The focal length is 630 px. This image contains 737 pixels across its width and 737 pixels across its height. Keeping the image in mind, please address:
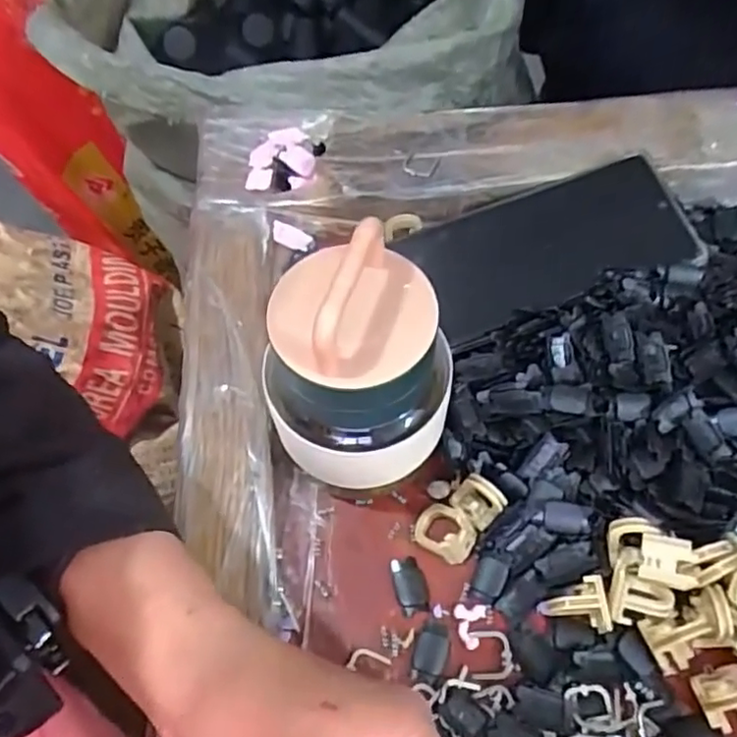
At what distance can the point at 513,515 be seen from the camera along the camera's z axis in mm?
278

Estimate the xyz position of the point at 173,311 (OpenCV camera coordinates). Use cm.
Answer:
(-25.5, -7.4, 82.1)

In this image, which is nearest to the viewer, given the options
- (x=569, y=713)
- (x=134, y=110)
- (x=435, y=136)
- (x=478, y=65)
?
(x=569, y=713)

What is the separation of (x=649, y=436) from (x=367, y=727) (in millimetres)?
173

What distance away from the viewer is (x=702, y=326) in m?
0.298

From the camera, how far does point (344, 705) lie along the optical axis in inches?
7.10

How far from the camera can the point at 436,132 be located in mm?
373

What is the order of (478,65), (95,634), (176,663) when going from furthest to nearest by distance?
(478,65)
(95,634)
(176,663)

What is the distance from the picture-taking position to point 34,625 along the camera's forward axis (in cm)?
21.7

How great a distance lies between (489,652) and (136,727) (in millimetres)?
162

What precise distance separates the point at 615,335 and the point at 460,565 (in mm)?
127

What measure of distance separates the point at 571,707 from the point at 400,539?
0.095 m

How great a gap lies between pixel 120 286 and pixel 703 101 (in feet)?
2.087

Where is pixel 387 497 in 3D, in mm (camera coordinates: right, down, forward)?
(9, 61, 298)

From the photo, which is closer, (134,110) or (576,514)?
(576,514)

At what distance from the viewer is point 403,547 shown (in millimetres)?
288

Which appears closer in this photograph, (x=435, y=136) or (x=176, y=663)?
(x=176, y=663)

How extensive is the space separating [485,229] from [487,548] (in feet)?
0.566

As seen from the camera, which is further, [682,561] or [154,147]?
[154,147]

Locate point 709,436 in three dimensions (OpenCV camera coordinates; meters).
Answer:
(0.151, 0.030, 0.278)

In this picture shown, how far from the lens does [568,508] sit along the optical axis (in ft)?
0.914

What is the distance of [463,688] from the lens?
0.847 ft

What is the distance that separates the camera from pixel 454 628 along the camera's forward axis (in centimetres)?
27.0
